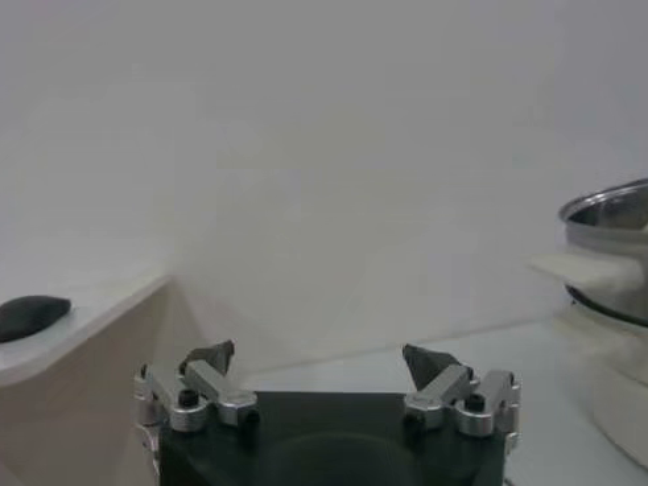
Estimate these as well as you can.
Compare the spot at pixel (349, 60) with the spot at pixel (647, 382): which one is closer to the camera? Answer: The spot at pixel (647, 382).
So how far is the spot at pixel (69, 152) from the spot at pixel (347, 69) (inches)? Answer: 17.8 inches.
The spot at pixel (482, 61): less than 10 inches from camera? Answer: No.
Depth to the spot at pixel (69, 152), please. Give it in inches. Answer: 26.1 inches.
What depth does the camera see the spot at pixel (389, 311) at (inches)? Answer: 27.8 inches.
